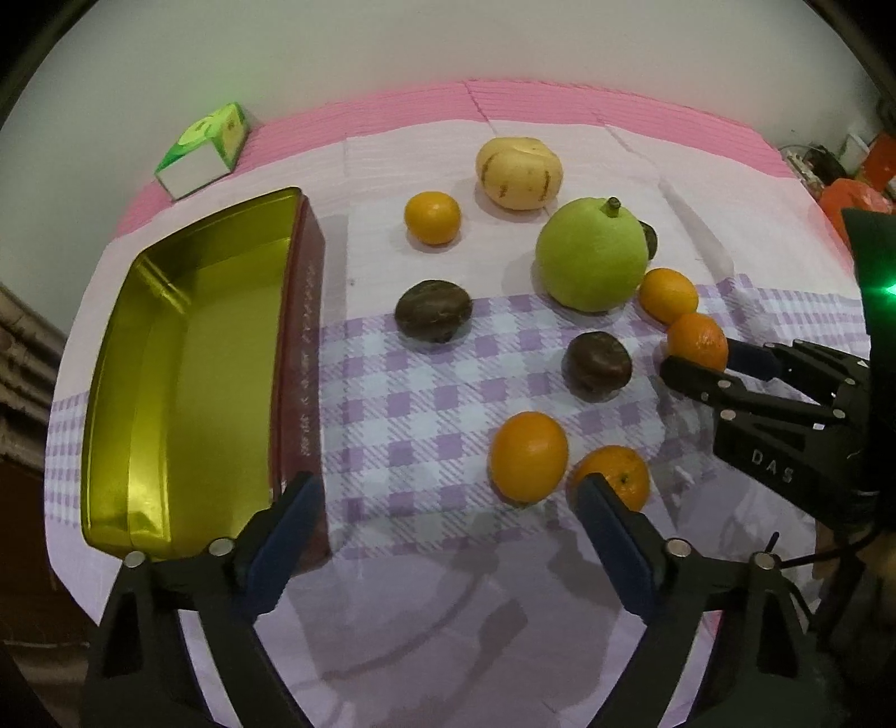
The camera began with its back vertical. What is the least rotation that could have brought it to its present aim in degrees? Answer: 66
